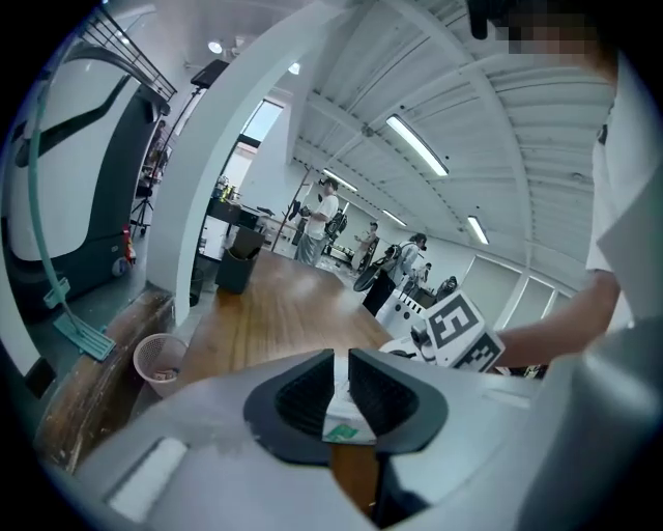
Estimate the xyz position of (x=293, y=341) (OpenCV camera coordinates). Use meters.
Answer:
(-0.090, 0.160, 0.321)

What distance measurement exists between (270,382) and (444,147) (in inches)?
111.13

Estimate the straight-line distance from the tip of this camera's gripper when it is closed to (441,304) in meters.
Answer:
0.141

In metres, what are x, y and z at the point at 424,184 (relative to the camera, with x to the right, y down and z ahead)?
(1.757, -1.675, 2.617)

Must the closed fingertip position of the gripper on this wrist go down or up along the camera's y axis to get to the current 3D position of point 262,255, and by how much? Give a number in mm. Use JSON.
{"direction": "up", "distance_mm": 120}

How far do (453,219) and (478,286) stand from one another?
73.98 inches

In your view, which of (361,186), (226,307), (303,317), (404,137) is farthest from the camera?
(361,186)

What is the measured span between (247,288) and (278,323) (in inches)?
5.98

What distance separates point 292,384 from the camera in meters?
0.069

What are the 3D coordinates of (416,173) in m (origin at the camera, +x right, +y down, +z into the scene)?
(1.551, -1.805, 2.495)

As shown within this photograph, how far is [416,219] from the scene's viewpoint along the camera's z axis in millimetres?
4355

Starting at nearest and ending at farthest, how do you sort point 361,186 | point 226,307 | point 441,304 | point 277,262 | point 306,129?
1. point 441,304
2. point 226,307
3. point 277,262
4. point 306,129
5. point 361,186

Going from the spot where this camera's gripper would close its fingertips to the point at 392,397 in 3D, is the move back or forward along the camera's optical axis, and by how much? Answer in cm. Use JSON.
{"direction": "back", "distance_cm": 4.6}

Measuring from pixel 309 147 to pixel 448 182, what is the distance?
327.1 cm

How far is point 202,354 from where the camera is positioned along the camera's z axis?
183mm

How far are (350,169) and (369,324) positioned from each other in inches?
171.92

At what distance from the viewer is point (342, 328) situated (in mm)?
465

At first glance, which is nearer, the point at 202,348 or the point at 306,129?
the point at 202,348

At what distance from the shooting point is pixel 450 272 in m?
3.828

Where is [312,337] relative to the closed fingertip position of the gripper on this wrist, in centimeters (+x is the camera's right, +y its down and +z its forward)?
(-6.3, 11.5, 25.4)

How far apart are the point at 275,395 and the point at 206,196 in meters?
1.036

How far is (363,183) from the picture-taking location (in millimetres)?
4087

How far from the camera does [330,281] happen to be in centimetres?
87.5

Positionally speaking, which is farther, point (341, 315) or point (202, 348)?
point (341, 315)

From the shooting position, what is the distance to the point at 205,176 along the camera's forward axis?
0.585 m

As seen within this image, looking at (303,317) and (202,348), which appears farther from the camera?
(303,317)

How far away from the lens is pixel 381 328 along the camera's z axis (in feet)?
1.908
